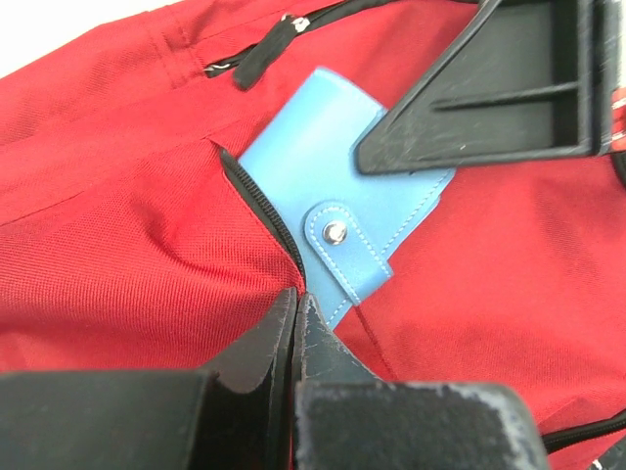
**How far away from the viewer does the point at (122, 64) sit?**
About 20.9 cm

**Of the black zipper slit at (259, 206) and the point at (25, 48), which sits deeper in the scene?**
The point at (25, 48)

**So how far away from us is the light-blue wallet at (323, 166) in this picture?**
About 16.2 cm

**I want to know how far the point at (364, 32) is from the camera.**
About 22.0 cm

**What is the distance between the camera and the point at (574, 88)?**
About 12.8 cm

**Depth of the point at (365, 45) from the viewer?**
About 21.9 cm

